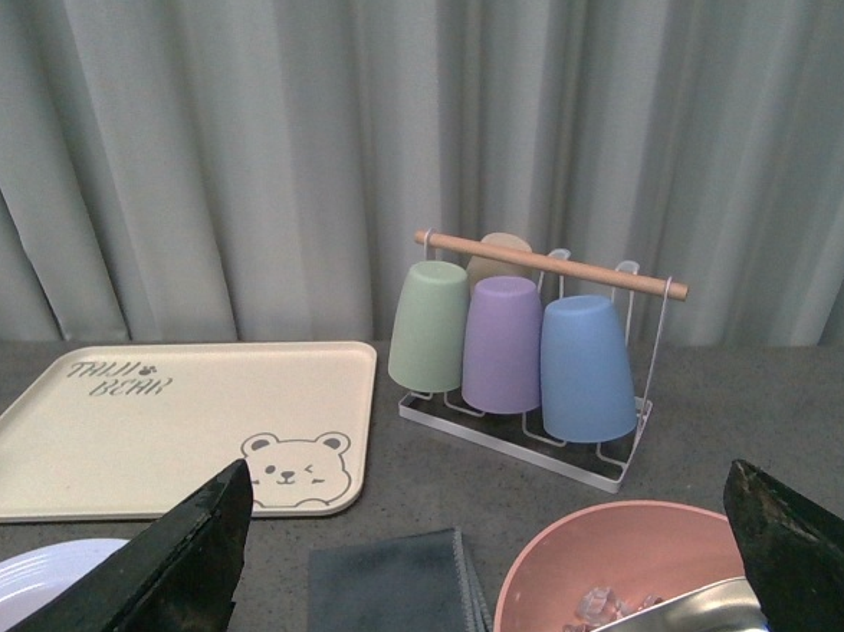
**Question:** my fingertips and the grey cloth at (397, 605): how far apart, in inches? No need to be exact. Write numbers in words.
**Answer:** thirteen inches

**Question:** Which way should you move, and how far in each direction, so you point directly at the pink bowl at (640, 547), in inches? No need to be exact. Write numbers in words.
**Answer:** five inches to the right, nine inches down

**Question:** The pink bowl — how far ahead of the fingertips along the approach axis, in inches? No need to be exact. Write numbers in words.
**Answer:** seven inches

